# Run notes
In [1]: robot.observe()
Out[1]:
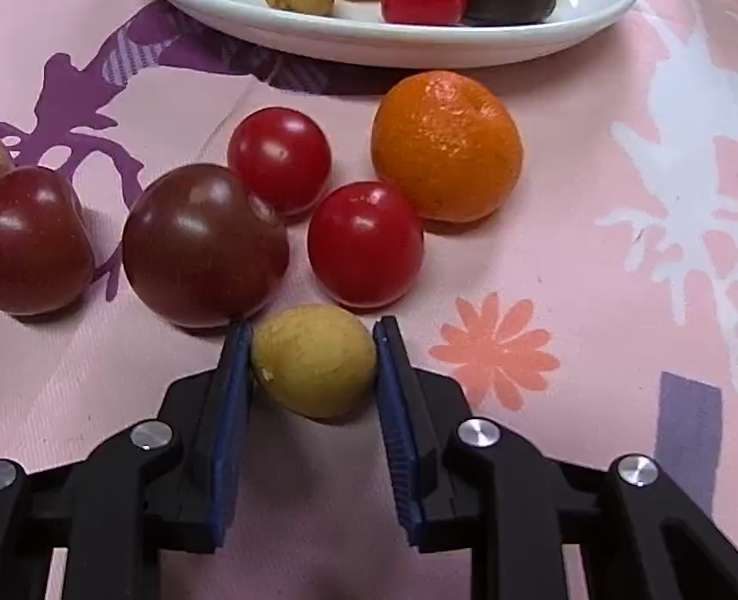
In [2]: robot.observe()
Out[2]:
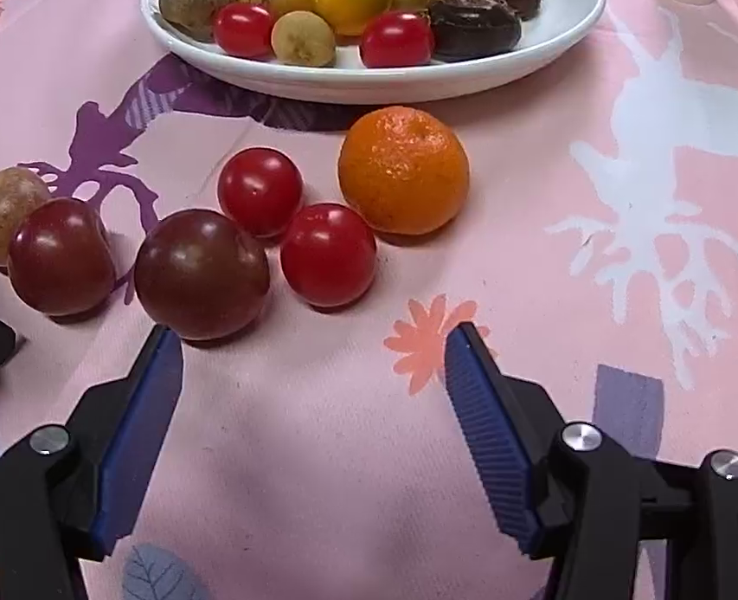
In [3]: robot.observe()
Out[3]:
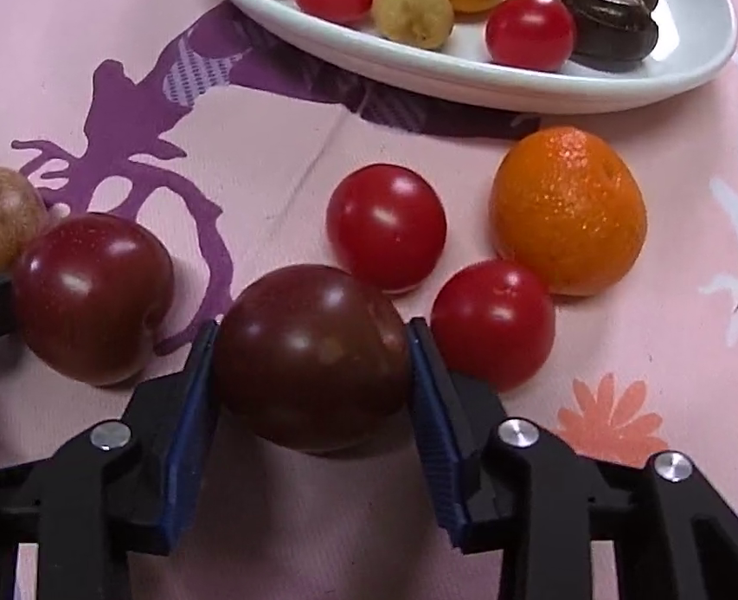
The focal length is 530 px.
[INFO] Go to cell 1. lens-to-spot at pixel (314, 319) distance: 112 mm
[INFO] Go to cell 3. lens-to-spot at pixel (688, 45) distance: 175 mm
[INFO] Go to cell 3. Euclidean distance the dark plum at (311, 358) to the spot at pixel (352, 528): 44 mm
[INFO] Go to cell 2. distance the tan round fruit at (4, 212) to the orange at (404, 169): 142 mm
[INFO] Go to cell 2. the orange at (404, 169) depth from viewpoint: 161 mm
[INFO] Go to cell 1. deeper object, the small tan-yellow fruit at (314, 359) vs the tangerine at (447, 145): the tangerine
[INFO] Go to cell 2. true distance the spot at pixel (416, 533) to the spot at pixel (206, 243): 98 mm
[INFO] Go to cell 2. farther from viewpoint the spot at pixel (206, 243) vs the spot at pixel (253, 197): the spot at pixel (253, 197)
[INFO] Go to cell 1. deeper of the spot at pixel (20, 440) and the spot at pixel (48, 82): the spot at pixel (48, 82)
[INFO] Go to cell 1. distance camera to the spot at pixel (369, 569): 110 mm
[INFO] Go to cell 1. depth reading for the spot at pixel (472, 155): 133 mm
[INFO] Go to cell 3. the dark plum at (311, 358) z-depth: 98 mm
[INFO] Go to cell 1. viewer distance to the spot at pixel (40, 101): 170 mm
